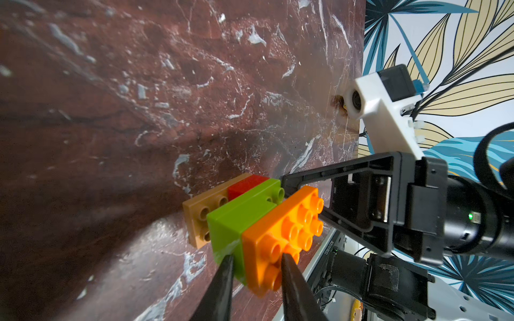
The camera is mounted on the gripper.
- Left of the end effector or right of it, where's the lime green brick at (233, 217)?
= left
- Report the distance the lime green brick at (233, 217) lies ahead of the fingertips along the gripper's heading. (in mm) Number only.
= 10
